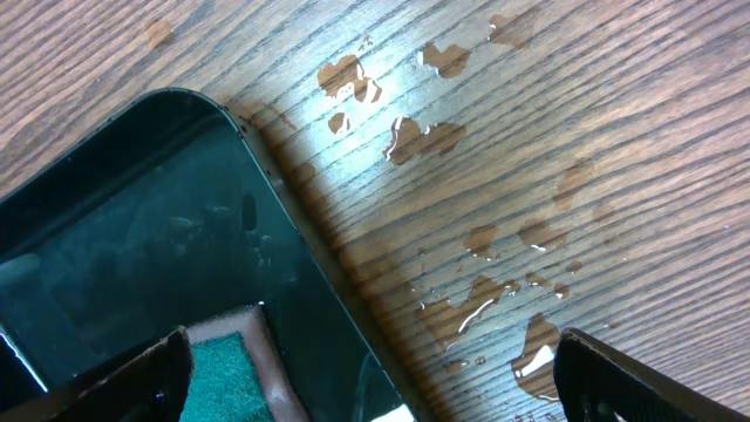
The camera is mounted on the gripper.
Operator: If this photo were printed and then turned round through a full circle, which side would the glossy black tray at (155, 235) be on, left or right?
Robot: left
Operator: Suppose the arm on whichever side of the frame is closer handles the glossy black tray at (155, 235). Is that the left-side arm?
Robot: yes
